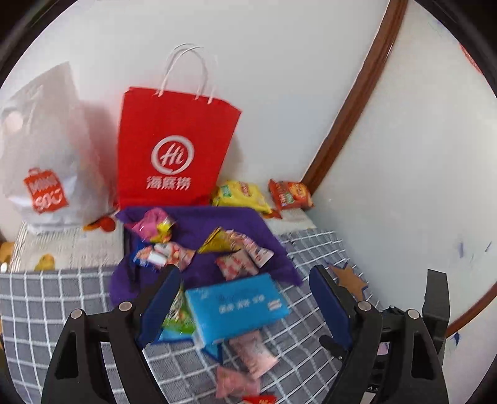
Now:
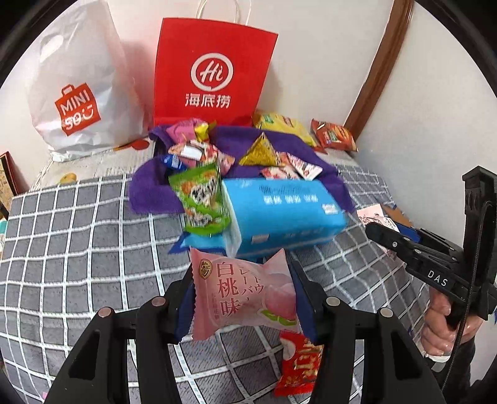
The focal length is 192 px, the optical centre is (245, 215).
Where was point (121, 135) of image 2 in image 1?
[89, 215]
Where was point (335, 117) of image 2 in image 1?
[294, 173]
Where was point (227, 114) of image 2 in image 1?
[187, 195]
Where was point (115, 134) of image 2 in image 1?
[83, 215]
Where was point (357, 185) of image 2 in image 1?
[308, 252]
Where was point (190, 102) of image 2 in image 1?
[151, 185]
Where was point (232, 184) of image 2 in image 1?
[194, 296]
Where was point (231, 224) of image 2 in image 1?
[196, 330]
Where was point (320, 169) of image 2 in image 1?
[271, 254]
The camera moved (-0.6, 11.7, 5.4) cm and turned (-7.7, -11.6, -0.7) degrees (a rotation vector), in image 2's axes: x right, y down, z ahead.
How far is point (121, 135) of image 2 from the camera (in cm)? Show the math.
Match in image 1: (89, 215)
Lens distortion: too large to triangulate
Depth by eye ≈ 30.3 cm
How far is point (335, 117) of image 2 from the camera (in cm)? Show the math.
Match in image 1: (294, 173)
Lens distortion: too large to triangulate
Depth by eye ≈ 60.4 cm
